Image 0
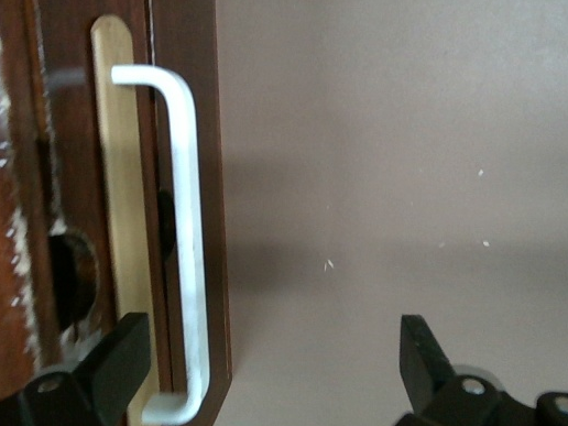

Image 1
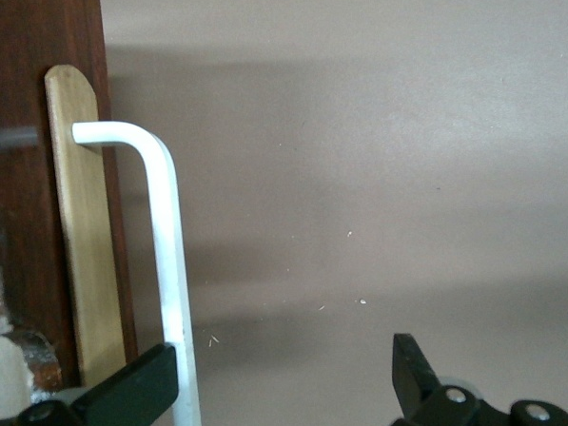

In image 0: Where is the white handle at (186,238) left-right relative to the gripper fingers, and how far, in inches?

1.5 inches left

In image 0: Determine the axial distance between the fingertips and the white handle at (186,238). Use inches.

0.9 inches

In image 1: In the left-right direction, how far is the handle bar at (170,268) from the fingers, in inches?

1.6 inches left

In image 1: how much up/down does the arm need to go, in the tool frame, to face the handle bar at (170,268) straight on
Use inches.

1.8 inches up

